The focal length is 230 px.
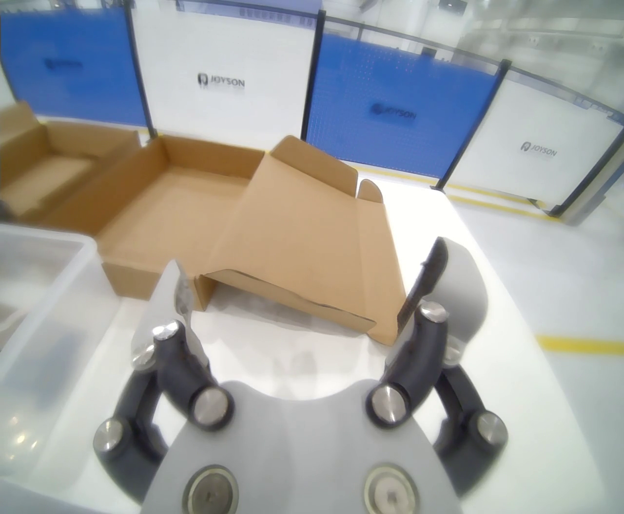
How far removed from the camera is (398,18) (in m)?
1.63

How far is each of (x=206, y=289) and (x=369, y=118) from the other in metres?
2.33

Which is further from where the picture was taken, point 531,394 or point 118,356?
point 531,394

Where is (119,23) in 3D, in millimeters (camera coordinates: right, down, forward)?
(-1479, -1834, 1712)

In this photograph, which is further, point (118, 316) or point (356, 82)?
point (356, 82)

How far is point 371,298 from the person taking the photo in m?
0.33

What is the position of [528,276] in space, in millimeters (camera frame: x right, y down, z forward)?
(1823, 225, 1767)

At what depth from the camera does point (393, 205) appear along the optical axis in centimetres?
52.0

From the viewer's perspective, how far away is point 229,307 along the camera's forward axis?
0.968 ft

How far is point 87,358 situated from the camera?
22.7cm

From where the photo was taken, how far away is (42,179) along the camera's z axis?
413 mm

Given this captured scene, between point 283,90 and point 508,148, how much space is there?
2308 mm

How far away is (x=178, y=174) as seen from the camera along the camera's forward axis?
1.576 ft

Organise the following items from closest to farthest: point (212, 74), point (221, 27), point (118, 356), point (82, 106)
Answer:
point (118, 356), point (221, 27), point (212, 74), point (82, 106)

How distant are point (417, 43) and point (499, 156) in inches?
57.18

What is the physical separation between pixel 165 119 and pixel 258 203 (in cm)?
259.3

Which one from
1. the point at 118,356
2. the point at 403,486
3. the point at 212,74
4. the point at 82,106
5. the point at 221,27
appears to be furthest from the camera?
the point at 82,106

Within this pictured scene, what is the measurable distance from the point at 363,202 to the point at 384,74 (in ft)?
6.54

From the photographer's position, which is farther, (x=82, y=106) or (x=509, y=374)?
(x=82, y=106)

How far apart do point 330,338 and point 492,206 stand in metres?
3.05

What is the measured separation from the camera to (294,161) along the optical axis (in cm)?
46.5

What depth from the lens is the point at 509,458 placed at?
21.5cm

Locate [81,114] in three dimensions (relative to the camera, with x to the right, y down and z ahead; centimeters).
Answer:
(-222.6, -135.9, 221.4)
